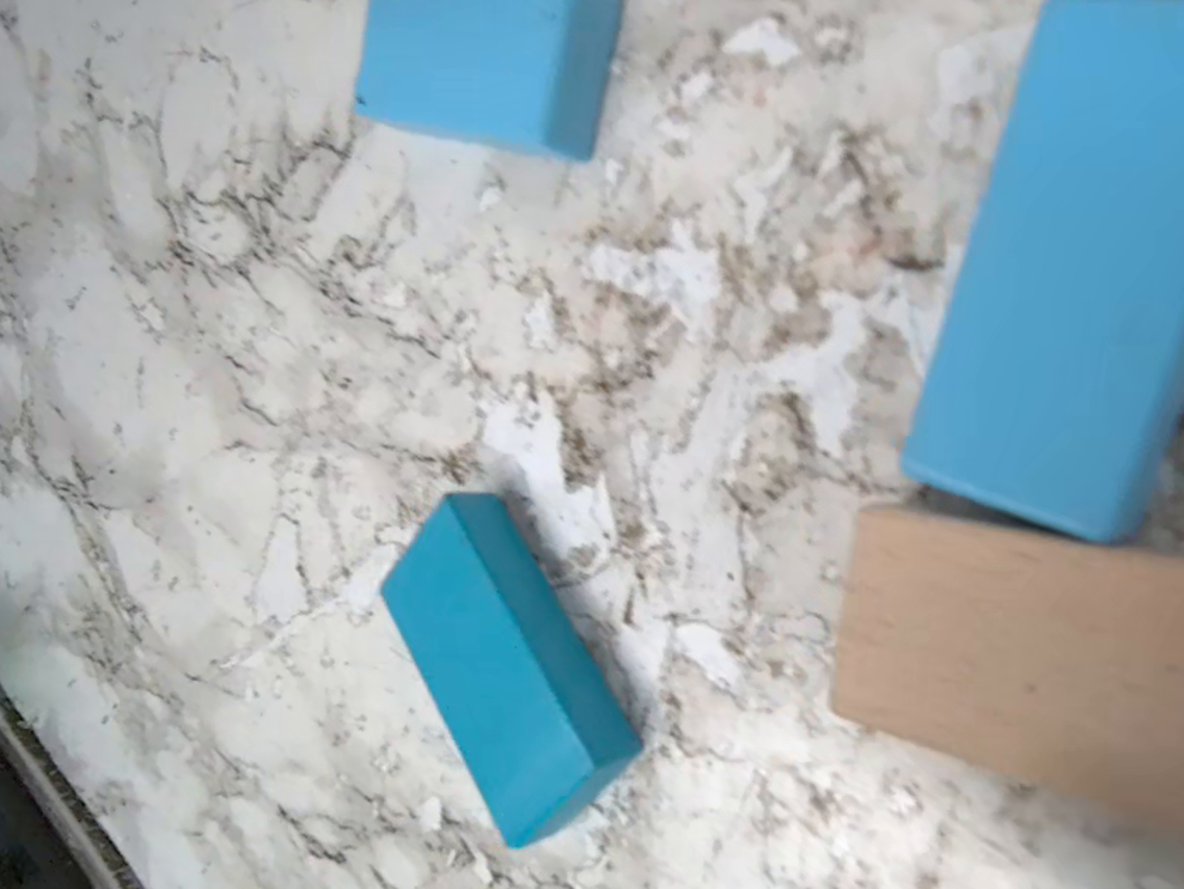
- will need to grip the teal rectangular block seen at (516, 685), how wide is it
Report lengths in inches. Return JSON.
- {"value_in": 1.2}
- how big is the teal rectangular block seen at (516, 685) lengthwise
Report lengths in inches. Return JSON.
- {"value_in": 2.4}
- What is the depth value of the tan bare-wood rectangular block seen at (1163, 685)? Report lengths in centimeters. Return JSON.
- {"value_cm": 11.1}
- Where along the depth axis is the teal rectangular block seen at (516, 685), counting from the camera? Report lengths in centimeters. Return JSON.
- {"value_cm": 17.7}
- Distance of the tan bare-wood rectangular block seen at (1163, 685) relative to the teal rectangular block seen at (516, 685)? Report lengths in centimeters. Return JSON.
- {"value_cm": 10.6}
